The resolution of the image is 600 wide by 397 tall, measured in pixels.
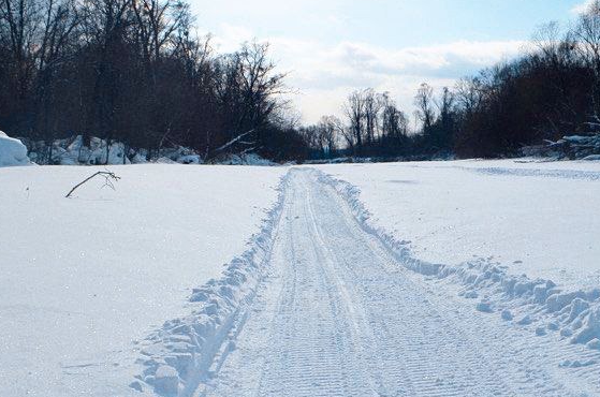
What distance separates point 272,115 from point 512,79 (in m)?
26.5

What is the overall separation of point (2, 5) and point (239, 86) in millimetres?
26901

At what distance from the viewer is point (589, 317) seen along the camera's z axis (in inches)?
238

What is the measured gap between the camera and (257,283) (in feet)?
28.4

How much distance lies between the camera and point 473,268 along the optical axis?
8617 millimetres

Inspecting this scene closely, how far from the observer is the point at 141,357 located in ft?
16.4

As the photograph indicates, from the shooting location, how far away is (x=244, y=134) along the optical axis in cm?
6525

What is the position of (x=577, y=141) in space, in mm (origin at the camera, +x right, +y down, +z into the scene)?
(17130, -3426, 40338)

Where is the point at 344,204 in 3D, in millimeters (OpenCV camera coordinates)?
(1320, 225, 19442)

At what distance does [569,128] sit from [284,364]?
154 feet

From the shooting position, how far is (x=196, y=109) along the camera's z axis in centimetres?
5751

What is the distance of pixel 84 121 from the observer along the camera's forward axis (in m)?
48.9

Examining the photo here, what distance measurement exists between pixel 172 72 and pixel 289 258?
160 feet

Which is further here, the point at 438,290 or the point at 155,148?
the point at 155,148

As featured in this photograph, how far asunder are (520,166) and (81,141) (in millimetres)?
31815

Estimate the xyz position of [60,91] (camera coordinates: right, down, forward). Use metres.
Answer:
(-16.73, -7.28, 47.47)

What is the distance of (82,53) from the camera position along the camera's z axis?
165 feet

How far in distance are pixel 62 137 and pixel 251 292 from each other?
144 ft

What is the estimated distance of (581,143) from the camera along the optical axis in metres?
40.1
